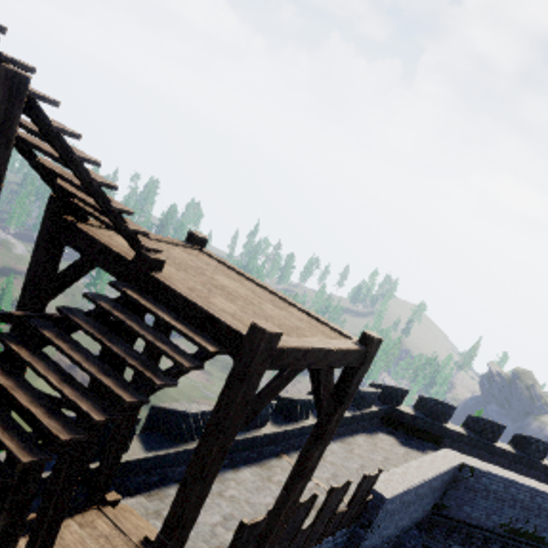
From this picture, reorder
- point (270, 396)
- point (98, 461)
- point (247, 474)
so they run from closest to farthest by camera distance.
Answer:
point (270, 396) → point (98, 461) → point (247, 474)

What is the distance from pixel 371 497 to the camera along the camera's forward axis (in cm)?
1803

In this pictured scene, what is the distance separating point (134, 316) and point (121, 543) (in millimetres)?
6407

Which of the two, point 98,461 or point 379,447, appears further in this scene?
point 379,447

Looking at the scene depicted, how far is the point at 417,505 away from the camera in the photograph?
858 inches

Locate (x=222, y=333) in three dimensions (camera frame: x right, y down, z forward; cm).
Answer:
(-61, 72, 709)

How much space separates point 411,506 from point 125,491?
11.6 metres

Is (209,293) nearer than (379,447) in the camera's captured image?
Yes

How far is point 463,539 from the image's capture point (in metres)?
26.1

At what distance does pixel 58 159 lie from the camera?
23.5 ft

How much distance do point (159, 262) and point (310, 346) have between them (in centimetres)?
219

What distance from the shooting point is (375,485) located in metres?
18.4

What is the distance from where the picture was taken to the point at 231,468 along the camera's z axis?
17755 millimetres

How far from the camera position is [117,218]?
7406 millimetres

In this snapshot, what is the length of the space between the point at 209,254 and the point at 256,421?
8803 mm

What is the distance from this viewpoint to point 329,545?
56.4 ft

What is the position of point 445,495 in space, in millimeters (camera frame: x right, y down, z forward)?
(7344, 9483, 24862)

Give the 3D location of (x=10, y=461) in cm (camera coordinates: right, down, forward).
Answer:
(-239, 169, 526)

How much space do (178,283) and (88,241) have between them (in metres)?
1.39

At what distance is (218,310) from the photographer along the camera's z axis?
7.73m

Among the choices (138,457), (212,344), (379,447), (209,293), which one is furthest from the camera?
(379,447)

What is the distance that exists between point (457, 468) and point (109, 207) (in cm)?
2150

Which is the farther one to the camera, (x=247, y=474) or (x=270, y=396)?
(x=247, y=474)
